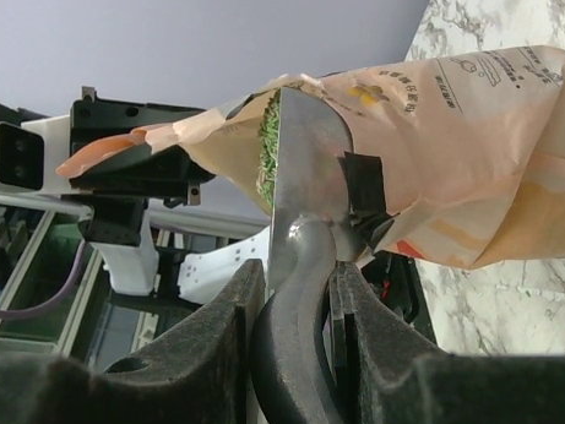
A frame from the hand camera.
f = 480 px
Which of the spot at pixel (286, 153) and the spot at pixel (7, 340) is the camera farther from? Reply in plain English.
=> The spot at pixel (7, 340), it's more distant.
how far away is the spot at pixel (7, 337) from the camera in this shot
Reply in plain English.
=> Somewhere near 2.488 metres.
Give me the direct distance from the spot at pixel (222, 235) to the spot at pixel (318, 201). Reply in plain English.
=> They're about 0.756 metres apart.
